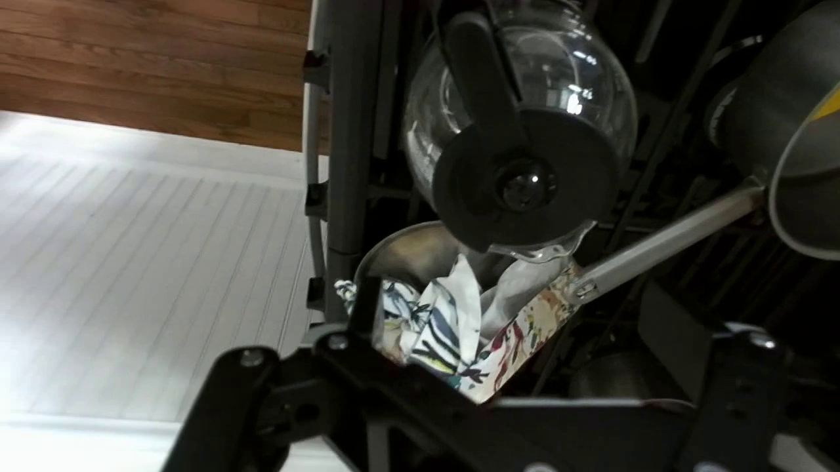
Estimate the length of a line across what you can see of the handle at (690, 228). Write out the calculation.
Physical size ≈ 16.1 cm
Endpoints: (566, 296), (764, 188)
Size in the image = √((764 - 566)² + (296 - 188)²) = 226 px
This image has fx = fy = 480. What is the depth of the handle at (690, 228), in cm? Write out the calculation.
Distance from the camera = focal length × physical size / size in the image = 480 × 16.1 / 226 = 34.2 cm
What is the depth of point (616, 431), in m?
0.088
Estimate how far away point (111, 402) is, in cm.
86.5
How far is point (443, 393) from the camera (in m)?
0.091
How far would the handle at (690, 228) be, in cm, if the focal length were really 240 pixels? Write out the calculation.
Distance from the camera = focal length × physical size / size in the image = 240 × 16.1 / 226 = 17.1 cm
